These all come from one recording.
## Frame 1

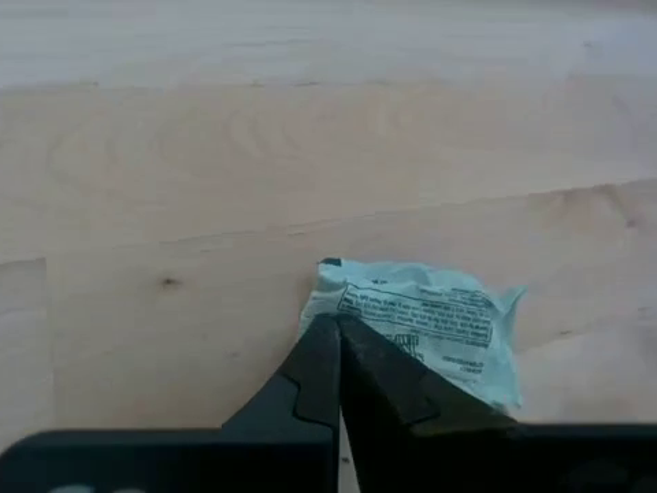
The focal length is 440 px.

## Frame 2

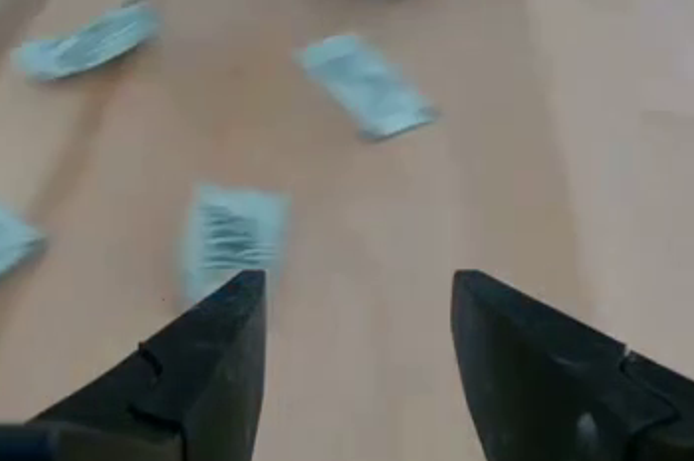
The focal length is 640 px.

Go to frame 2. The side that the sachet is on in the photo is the left.
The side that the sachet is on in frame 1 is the right.
